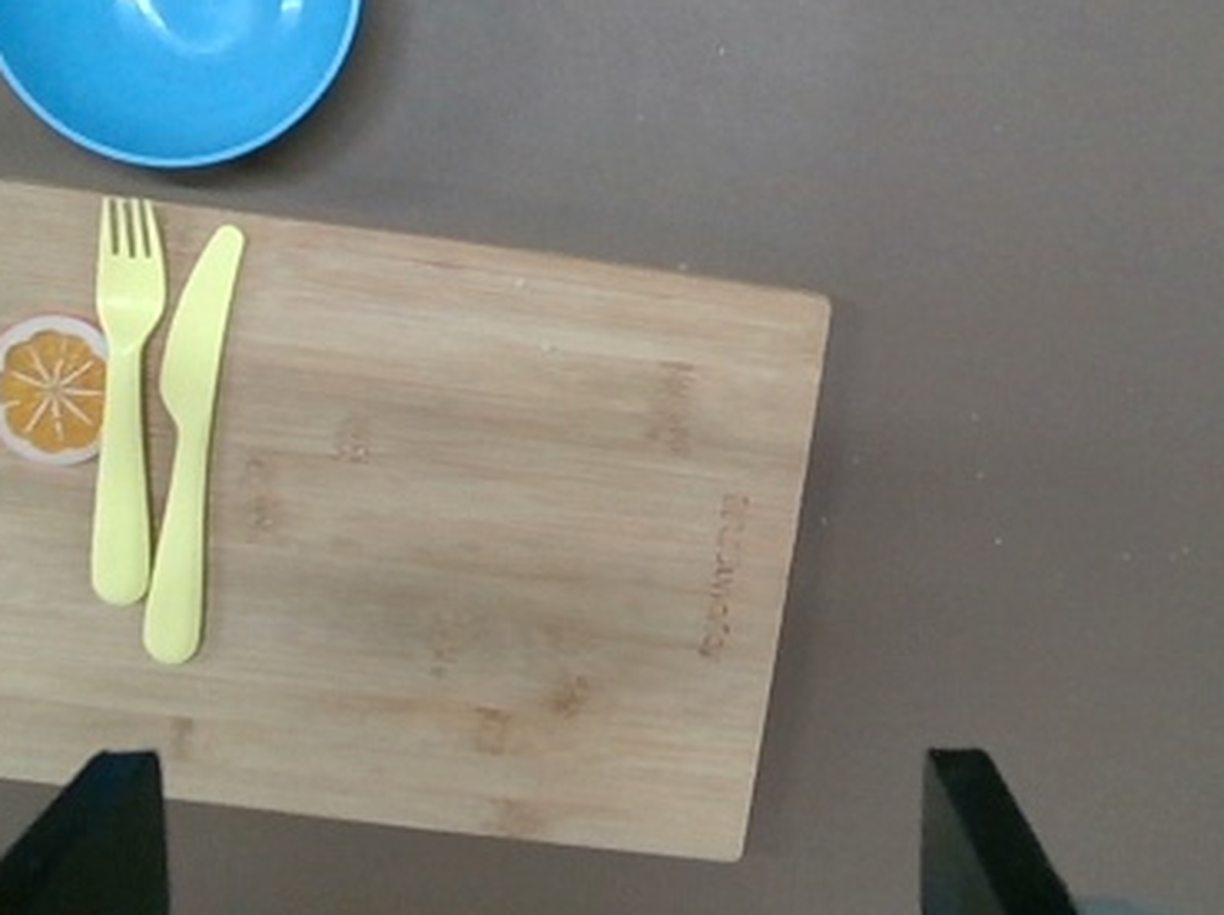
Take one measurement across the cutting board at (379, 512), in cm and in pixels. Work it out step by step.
Real size: about 23.8 cm
Opposite edges: (336, 817), (418, 239)
Apparent size = sqrt((418 - 336)^2 + (817 - 239)^2) = 584 px
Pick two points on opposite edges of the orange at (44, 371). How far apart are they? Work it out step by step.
Real size: about 5.7 cm
Opposite edges: (44, 316), (44, 462)
Apparent size = 462 - 316 = 146 px
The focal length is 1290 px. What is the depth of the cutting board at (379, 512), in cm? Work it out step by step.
Distance = focal length * real size / apparent size = 1290 * 23.8 / 584 = 52.6 cm
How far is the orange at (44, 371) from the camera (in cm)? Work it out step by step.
Distance = focal length * real size / apparent size = 1290 * 5.7 / 146 = 50.4 cm
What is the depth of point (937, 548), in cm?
53.6
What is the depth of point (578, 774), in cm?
52.4
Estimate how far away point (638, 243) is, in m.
0.518
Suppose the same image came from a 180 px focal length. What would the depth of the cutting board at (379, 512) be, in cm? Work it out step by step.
Distance = focal length * real size / apparent size = 180 * 23.8 / 584 = 7.3 cm
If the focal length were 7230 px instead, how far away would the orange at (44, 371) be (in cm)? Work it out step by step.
Distance = focal length * real size / apparent size = 7230 * 5.7 / 146 = 282.3 cm
